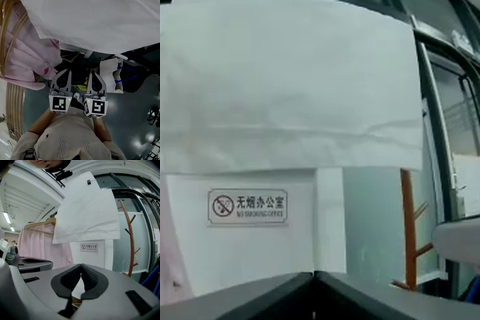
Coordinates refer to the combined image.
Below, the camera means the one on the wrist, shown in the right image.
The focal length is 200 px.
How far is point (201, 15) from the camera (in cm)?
22.6
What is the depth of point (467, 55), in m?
1.618
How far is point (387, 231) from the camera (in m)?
1.127
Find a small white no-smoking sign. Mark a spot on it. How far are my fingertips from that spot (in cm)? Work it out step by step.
Where the fingertips would meet: pixel (325, 267), depth ≈ 11.0 cm
Small white no-smoking sign: pixel (249, 206), depth ≈ 60.7 cm
Forward = object depth - fingertip depth = 60.7 - 11.0 = 49.7 cm
Right of the fingertips ≈ -20.2 cm
Down from the fingertips ≈ 4.5 cm
Total distance = sqrt(forward^2 + right^2 + down^2) = sqrt(49.7^2 + (-20.2)^2 + 4.5^2) = 53.8 cm
